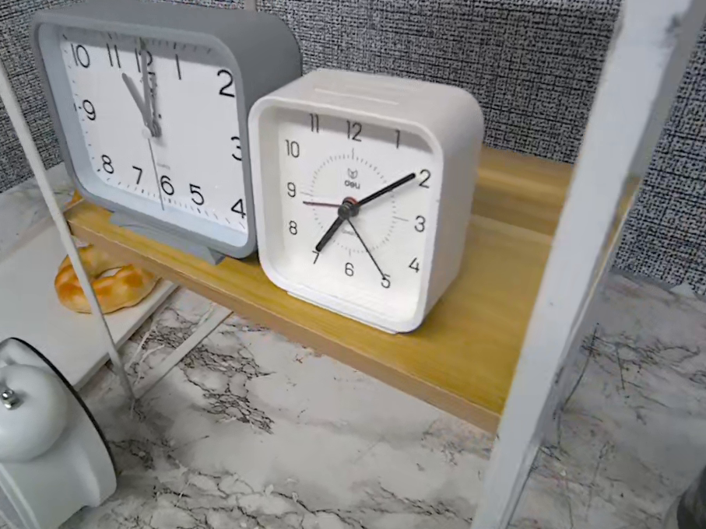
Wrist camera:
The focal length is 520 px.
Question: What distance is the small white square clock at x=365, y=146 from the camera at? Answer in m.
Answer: The range from the camera to the small white square clock at x=365, y=146 is 0.204 m.

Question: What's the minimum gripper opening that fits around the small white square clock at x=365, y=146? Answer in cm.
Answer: The real-world width of the small white square clock at x=365, y=146 is close to 9.1 cm.

